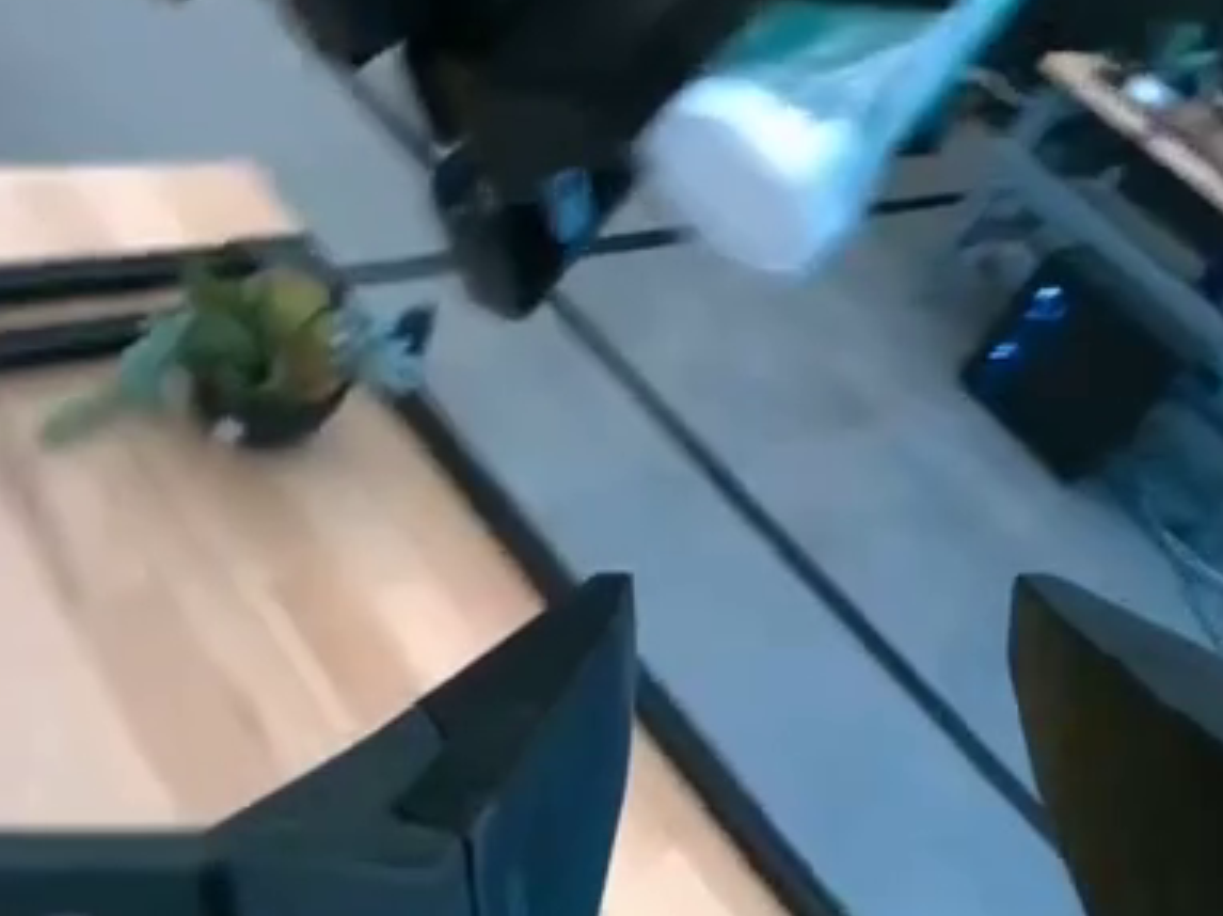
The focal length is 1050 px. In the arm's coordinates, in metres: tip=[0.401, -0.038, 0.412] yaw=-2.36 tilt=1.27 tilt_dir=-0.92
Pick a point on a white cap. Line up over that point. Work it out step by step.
White cap: at (744, 155)
Where the gripper would land: below the image
Offset right in the image: about -0.019 m
Offset up in the image: about 0.051 m
Image right, in the arm's axes = (cos(yaw), sin(yaw)) = (cos(-2.36), sin(-2.36)) = (-0.710, -0.704)
Image up, in the arm's axes = (-sin(yaw), cos(yaw)) = (0.704, -0.710)
Move = offset right * image right + offset up * image up = -0.019 * (-0.710, -0.704) + 0.051 * (0.704, -0.710) = (0.049, -0.023) m
Goal = tip + move = (0.401, -0.038) + (0.049, -0.023) = (0.450, -0.061) m
Distance to move = sqrt(0.049^2 + (-0.023)^2) = 0.054 m
Lined up to begin with (within 0.02 m)? 0.054 >= 0.02, so no
